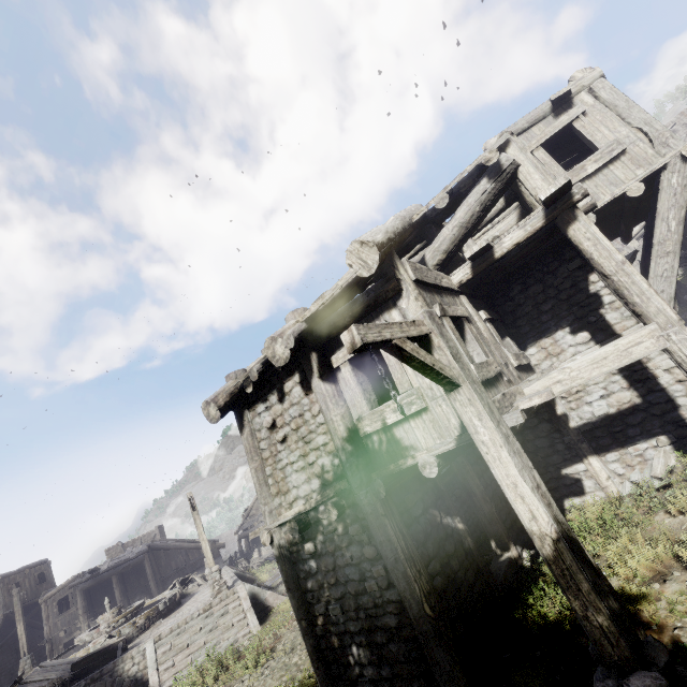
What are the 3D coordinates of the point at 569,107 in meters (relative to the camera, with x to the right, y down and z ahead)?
(5.28, -5.51, 8.03)

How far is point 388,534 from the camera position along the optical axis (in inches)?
212

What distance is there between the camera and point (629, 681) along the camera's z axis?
2.79 metres

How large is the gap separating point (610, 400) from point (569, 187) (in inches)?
186

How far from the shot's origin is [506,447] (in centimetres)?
339

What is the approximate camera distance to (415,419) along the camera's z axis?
538cm

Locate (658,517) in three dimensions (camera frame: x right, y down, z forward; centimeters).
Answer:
(545, 302, 594)

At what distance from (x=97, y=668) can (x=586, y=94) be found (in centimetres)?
2511

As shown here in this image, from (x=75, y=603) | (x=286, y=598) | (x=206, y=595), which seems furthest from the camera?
(x=75, y=603)

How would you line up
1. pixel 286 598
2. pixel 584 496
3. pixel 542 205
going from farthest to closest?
1. pixel 286 598
2. pixel 584 496
3. pixel 542 205

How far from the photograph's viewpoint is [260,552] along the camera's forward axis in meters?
28.8

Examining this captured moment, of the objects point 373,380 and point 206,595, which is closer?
point 373,380

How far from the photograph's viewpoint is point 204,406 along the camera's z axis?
742 centimetres

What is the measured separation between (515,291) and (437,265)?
8.50 ft

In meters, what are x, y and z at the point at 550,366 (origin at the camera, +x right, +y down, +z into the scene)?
(4.98, 0.56, 8.28)

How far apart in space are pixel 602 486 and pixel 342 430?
20.5 feet

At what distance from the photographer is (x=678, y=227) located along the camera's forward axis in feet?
22.8

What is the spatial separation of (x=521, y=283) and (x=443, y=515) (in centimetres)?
582

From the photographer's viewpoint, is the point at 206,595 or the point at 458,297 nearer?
the point at 458,297

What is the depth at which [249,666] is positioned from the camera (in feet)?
34.9

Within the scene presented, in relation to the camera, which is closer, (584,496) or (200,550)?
(584,496)

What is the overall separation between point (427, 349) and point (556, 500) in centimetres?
711

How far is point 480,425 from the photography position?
353 cm
